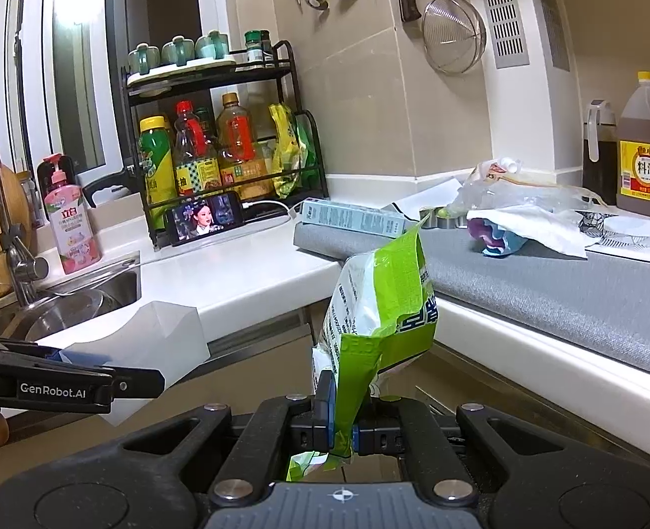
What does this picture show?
A black robotic gripper holds a green and white plastic packet in front of a kitchen counter.
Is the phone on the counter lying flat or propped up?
Propped up on its side
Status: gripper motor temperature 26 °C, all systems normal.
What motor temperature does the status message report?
26 °C
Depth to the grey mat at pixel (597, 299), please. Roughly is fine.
0.23 m
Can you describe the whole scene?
This is a kitchen corner with a white countertop, a metal sink on the left and a black rack of bottles and cups by the window. A grey mat with papers and plastic packaging on it covers the right side of the counter. In the foreground, a black gripper holds a green and white packet, and another black device on the left is by a sheet of white material.
